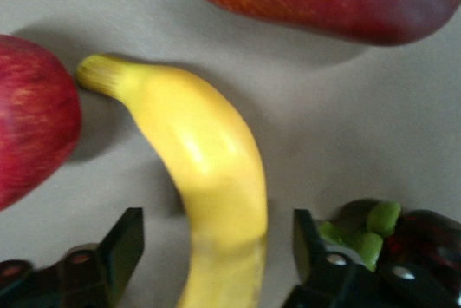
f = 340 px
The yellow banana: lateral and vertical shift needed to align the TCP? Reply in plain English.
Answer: In its own frame, the gripper should go toward the yellow banana by 0.1 in left and 2.0 in up.
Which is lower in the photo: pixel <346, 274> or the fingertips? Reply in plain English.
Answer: In the photo, pixel <346, 274> appears lower than the fingertips.
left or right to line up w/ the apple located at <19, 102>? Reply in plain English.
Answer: To line up with the apple located at <19, 102>, the gripper must shift left.
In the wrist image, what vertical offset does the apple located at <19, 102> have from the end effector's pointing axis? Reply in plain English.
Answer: In the wrist view, the vertical jog that puts the tool tip in line with the apple located at <19, 102> is 2.7 in up.
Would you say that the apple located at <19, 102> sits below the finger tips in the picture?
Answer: No.
